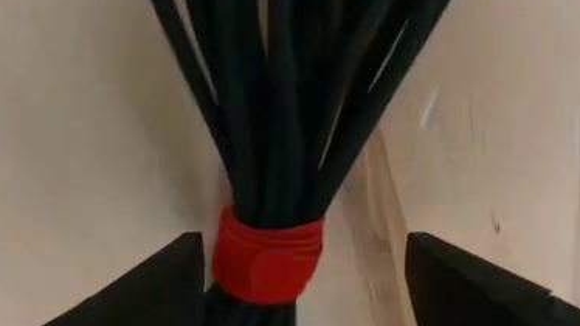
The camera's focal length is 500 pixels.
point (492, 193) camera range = 11 cm
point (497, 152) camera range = 11 cm
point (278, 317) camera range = 11 cm
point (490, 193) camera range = 11 cm
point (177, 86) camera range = 9 cm
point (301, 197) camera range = 10 cm
